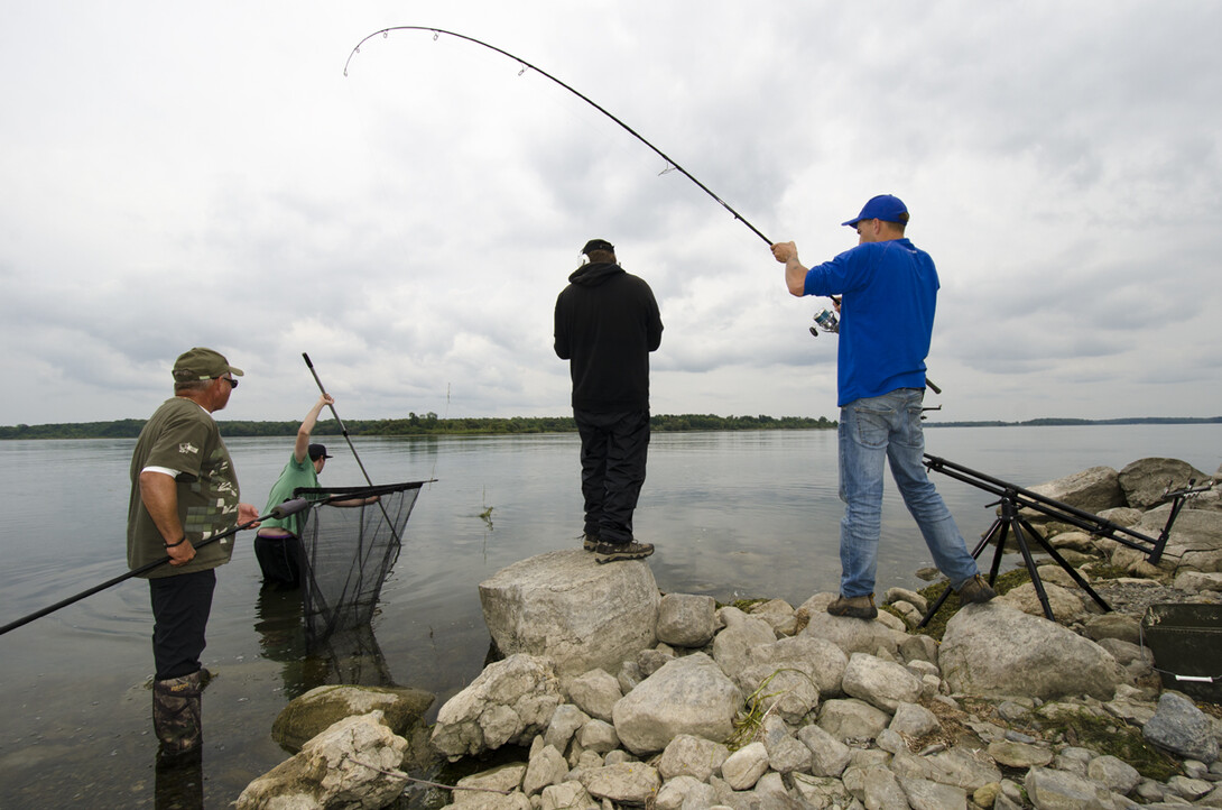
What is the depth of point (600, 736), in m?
3.35
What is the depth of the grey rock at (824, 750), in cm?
286.7
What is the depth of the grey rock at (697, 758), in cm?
294.3
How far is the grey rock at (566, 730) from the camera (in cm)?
347.3
